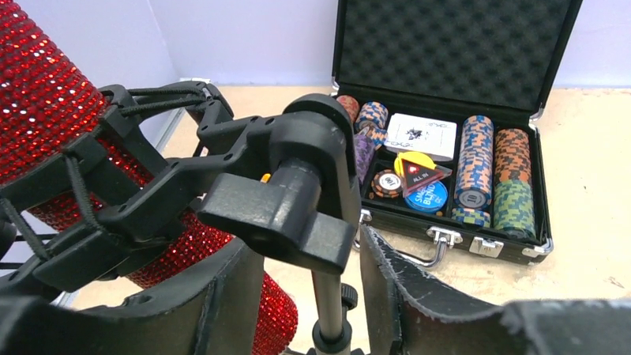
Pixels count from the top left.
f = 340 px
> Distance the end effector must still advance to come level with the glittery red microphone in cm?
1.1
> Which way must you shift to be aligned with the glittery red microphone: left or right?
left
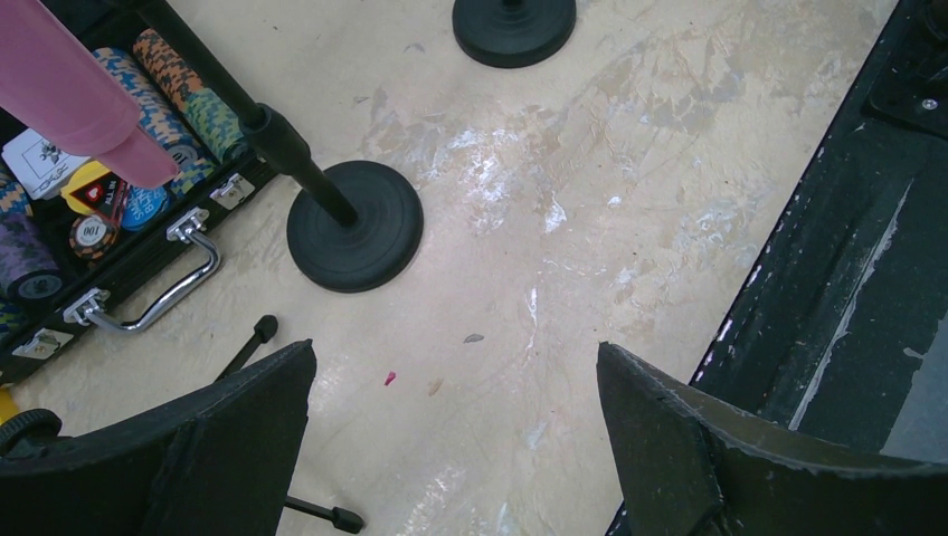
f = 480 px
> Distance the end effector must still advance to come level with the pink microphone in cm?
6.8
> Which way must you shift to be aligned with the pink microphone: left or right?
left
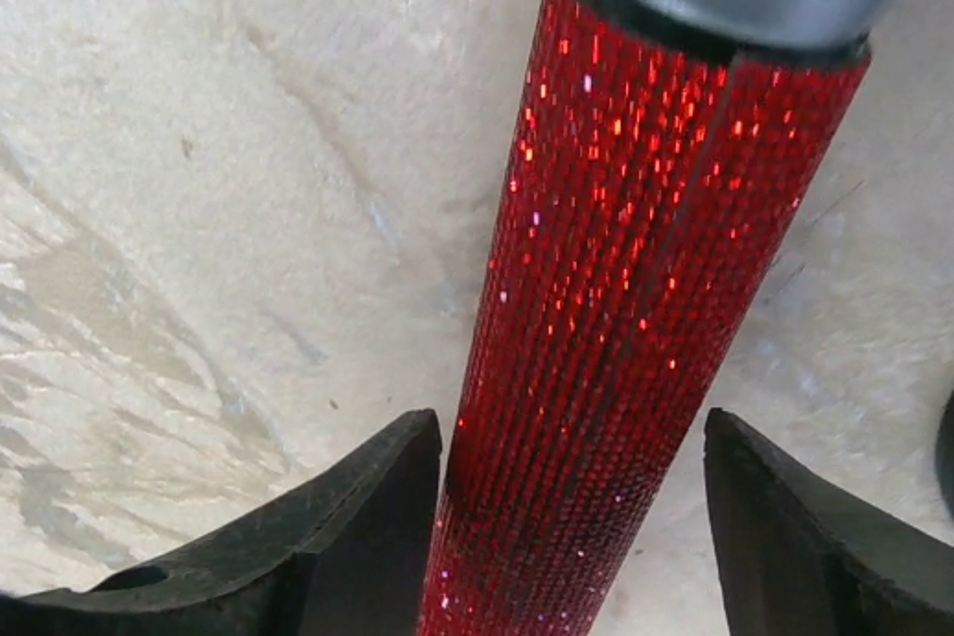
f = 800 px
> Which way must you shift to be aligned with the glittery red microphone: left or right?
right
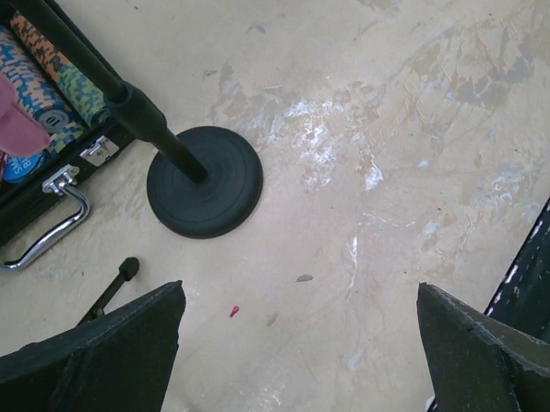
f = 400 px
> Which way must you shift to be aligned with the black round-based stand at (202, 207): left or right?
left
